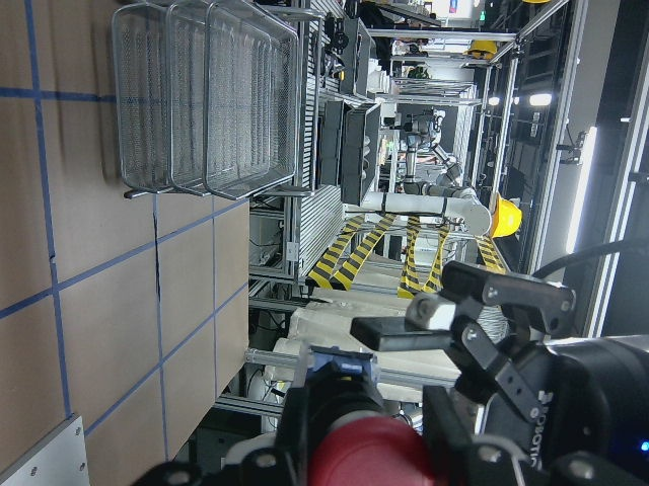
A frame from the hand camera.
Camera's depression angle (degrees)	11
